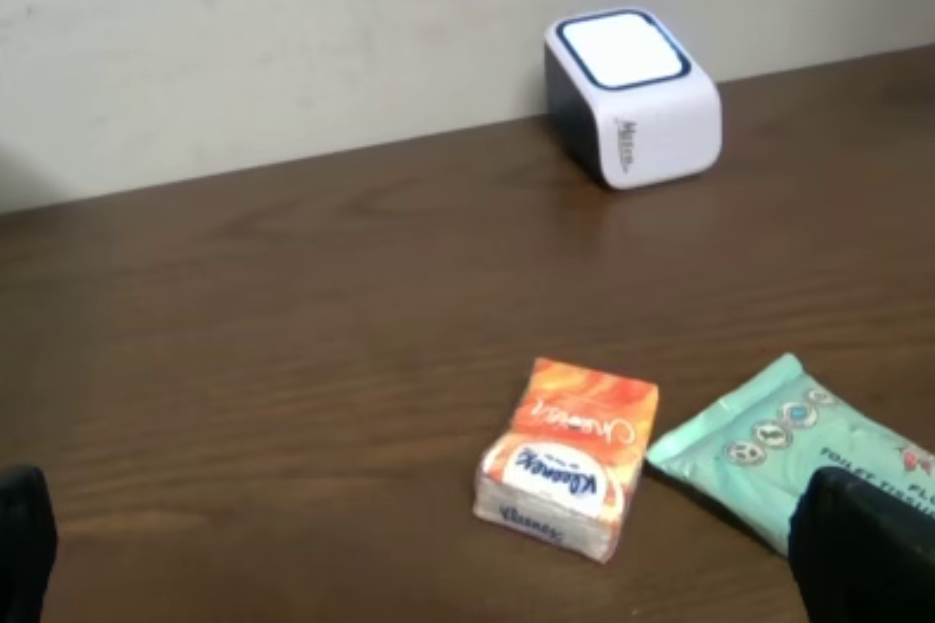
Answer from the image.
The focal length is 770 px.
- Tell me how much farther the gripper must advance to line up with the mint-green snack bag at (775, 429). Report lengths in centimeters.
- approximately 16.8 centimeters
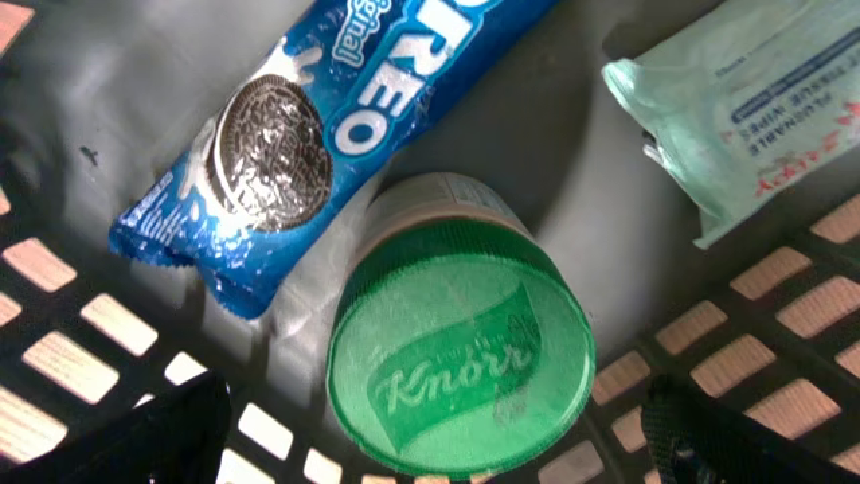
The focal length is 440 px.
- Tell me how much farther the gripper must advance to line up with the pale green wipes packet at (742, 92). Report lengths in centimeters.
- approximately 8.1 centimeters
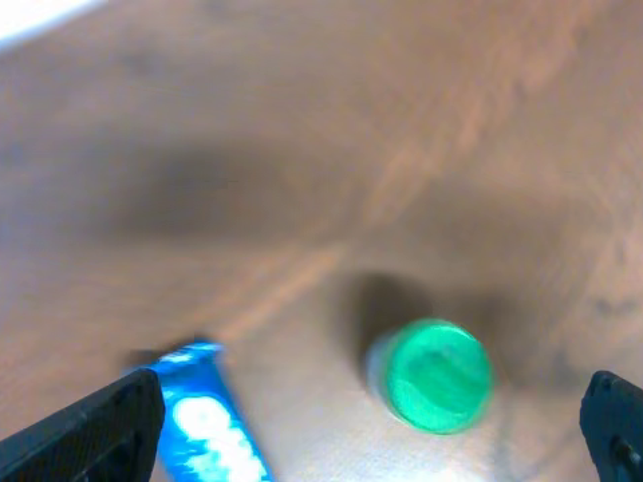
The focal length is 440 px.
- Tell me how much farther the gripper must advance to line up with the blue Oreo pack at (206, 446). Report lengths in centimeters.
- approximately 13.3 centimeters
